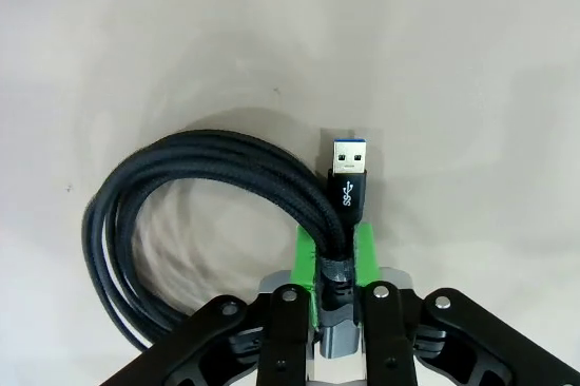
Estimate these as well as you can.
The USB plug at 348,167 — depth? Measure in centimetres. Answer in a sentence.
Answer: Relative to the camera, the USB plug at 348,167 sits at a depth of 14cm.
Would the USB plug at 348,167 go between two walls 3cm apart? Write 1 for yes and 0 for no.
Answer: 1
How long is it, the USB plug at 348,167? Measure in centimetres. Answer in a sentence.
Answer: The length of the USB plug at 348,167 is about 3cm.
